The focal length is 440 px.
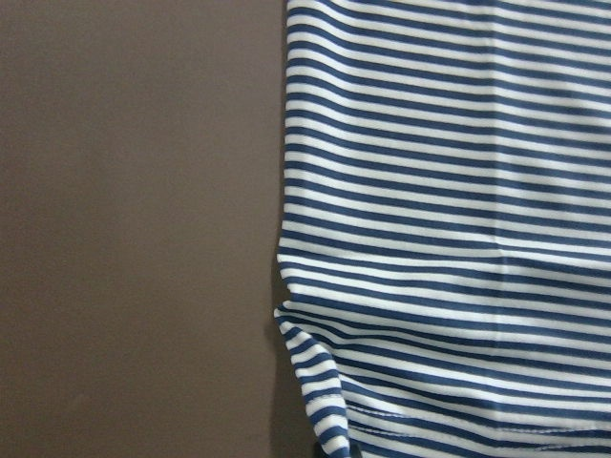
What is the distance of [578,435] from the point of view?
0.159 meters

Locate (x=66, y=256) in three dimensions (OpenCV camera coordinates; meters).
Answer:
(-0.087, 0.009, 0.161)

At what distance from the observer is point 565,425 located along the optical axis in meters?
0.158

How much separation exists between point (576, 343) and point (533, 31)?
0.398 ft

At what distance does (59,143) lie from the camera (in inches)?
6.41

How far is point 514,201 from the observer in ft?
0.553

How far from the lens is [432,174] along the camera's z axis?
168mm

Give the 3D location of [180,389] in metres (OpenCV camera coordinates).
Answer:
(-0.045, 0.057, 0.160)

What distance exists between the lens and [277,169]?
166 mm

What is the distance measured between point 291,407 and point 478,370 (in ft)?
0.229

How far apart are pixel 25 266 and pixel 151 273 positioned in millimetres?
45

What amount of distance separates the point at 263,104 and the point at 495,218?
9.7cm

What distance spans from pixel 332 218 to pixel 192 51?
0.269 feet

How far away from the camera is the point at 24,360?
15.9 cm

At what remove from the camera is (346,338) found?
0.527 ft

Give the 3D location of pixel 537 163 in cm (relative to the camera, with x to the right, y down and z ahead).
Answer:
(8.9, -2.6, 17.0)

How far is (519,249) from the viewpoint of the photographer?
0.165 meters

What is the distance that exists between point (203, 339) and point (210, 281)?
0.021 meters
